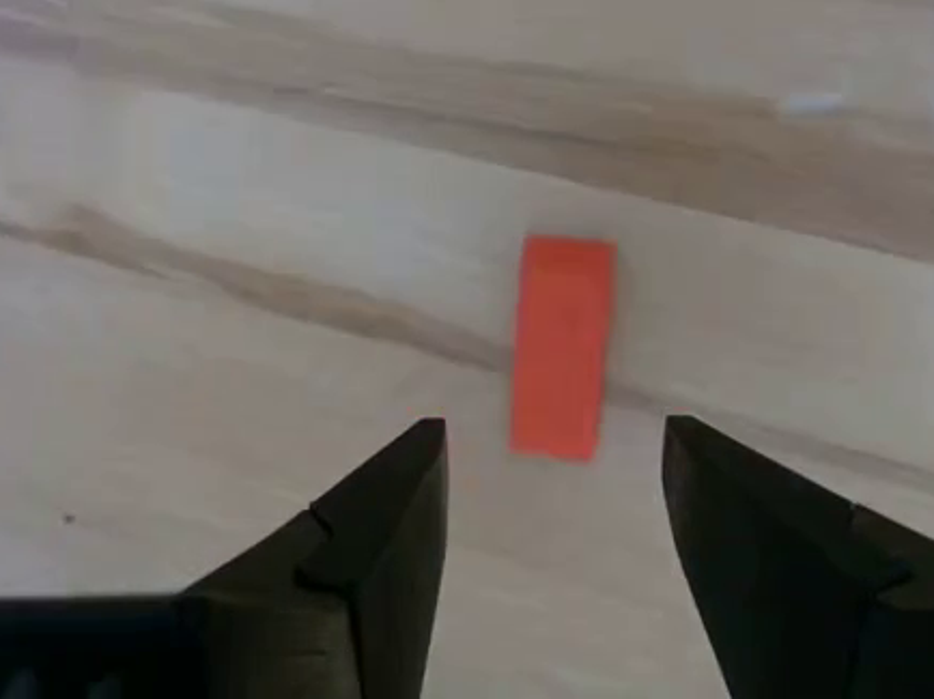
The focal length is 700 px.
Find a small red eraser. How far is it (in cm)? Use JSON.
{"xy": [560, 347], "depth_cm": 15.7}
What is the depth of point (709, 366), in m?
0.155
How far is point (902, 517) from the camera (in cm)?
15.1
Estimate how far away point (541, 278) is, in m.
0.155
